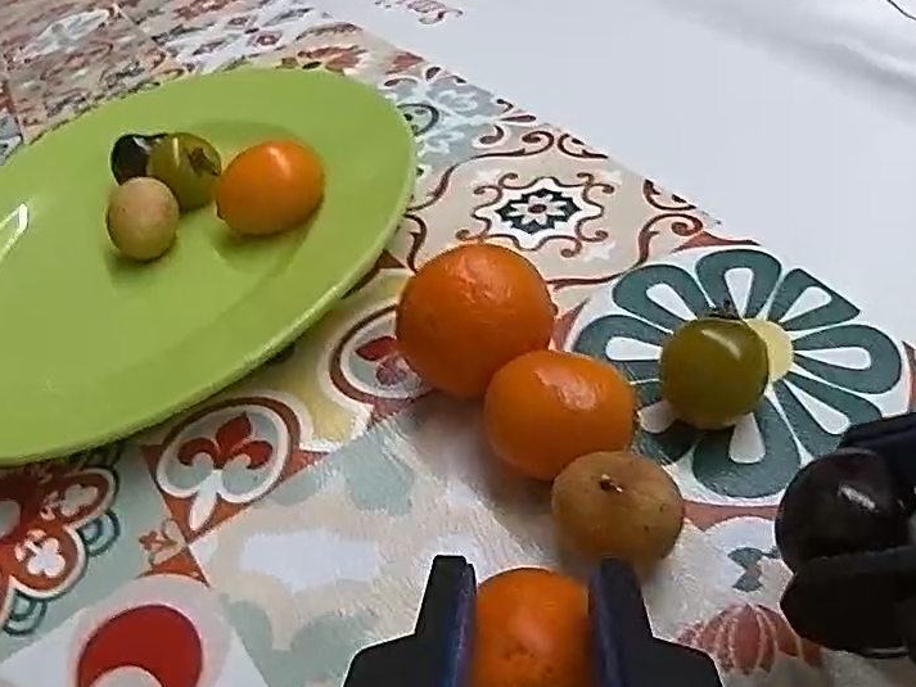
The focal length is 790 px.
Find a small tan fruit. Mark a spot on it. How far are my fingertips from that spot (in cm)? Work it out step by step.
Where the fingertips would meet: at (529, 586), depth ≈ 13.1 cm
Small tan fruit: at (614, 502), depth ≈ 15.8 cm
Forward = object depth - fingertip depth = 15.8 - 13.1 = 2.7 cm
Right of the fingertips ≈ 1.7 cm
Down from the fingertips ≈ -1.0 cm
Distance = √(forward² + right² + down²) = √(2.7² + 1.7² + (-1.0)²) = 3.3 cm
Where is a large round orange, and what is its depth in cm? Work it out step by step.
Position in the image: (478, 304)
Edges: (409, 362), (534, 267)
Size in the image = √((534 - 409)² + (362 - 267)²) = 157 px
Actual size ≈ 3.9 cm
Distance = focal length · actual size / size in the image = 790 · 3.9 / 157 = 19.6 cm
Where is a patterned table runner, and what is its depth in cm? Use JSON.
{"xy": [143, 600], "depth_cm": 17.2}
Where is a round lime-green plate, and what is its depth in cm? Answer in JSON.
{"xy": [14, 339], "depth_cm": 23.3}
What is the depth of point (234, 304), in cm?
23.3
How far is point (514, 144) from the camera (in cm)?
29.9
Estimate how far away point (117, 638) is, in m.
0.164
